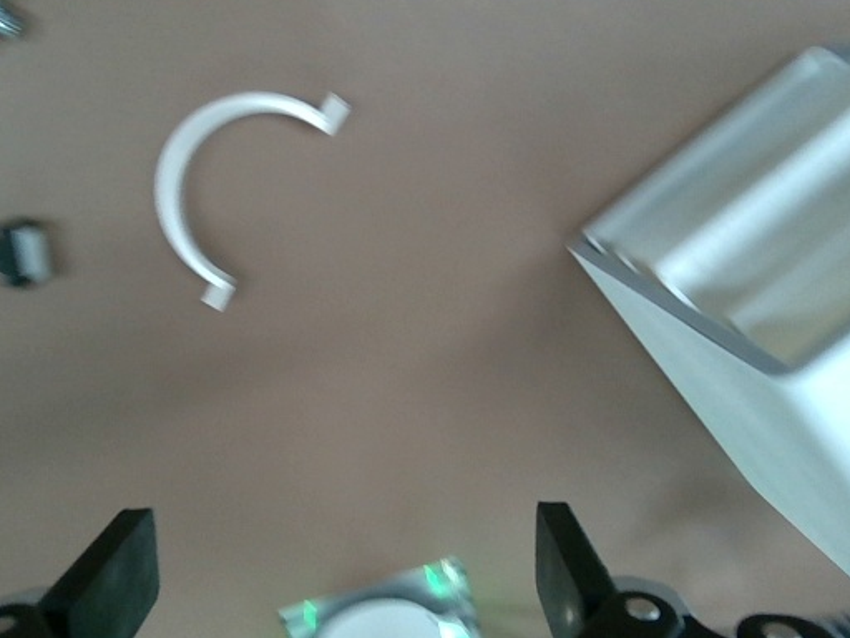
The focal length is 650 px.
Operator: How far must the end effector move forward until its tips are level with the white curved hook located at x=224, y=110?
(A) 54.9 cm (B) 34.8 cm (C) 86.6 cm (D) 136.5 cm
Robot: (B) 34.8 cm
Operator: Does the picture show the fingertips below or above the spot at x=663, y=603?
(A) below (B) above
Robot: (B) above
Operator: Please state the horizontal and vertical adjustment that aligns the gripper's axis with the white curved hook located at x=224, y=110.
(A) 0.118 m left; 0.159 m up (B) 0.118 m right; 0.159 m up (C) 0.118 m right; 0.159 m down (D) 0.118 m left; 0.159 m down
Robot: (A) 0.118 m left; 0.159 m up
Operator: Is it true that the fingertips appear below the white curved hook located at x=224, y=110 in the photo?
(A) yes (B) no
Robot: (A) yes
